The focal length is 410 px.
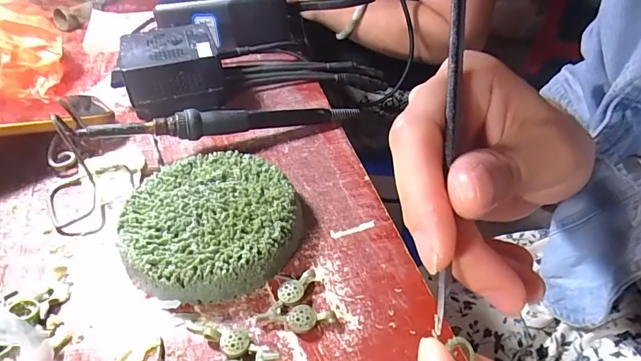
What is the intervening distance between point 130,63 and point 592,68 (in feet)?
1.092

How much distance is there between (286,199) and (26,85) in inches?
10.56

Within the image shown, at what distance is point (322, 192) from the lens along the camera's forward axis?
0.920 feet

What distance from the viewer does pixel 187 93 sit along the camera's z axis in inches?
13.34

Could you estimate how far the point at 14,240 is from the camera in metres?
0.252

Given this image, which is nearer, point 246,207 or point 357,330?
point 357,330

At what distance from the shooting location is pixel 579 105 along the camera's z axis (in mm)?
287

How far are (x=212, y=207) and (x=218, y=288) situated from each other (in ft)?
0.158

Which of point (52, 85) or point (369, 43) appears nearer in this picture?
point (52, 85)

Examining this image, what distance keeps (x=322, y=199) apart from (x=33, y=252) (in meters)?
0.180

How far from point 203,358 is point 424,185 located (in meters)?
0.144

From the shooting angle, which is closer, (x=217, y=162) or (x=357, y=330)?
(x=357, y=330)

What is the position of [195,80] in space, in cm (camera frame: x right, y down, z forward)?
(-10.3, -8.2, 33.5)

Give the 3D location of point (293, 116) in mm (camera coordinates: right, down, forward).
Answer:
(-21, -51, 325)

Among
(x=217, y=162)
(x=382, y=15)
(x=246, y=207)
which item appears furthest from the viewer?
(x=382, y=15)

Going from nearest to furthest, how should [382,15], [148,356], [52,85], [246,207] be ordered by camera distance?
1. [148,356]
2. [246,207]
3. [52,85]
4. [382,15]

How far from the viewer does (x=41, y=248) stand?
24.7 cm

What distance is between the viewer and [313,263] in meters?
0.237

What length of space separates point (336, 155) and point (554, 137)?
0.186 metres

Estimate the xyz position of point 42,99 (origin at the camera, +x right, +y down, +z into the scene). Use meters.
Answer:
(-0.240, -0.070, 0.351)

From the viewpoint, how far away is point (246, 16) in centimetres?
40.8

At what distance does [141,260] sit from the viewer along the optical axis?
0.701ft

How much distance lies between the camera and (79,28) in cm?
48.5
